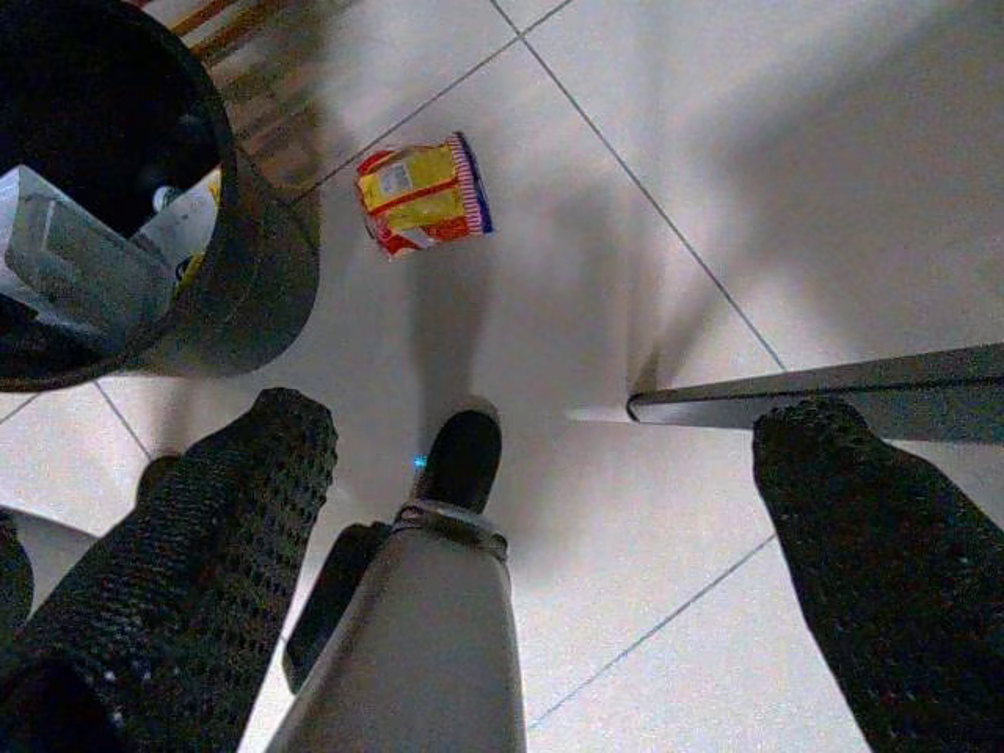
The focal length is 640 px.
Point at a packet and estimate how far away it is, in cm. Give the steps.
Position in the image: (422, 192)
Opposite edges: (363, 208), (481, 180)
Span in the image = √((481 − 363)² + (208 − 180)²) = 121 px
Physical span ≈ 11.3 cm
Depth = focal length × physical span ÷ span in the image = 640 × 11.3 ÷ 121 = 59.8 cm
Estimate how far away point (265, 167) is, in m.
0.615
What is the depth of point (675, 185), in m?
0.615
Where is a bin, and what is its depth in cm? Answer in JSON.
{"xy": [236, 265], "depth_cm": 41.3}
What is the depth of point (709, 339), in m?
0.609
